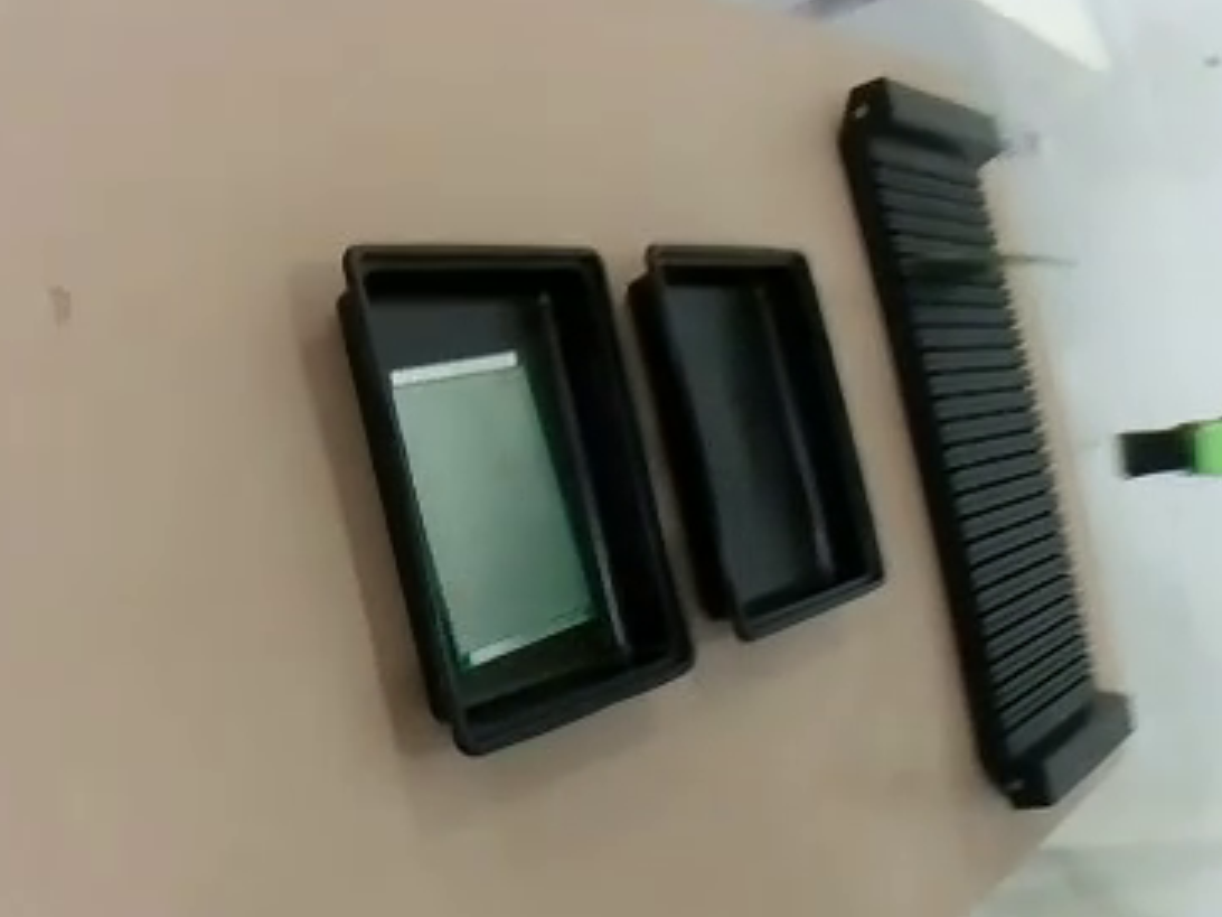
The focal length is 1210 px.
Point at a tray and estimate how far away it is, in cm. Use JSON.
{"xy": [545, 616], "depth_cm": 49.3}
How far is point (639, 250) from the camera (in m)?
0.569
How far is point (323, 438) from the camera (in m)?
0.426
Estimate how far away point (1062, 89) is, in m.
1.698
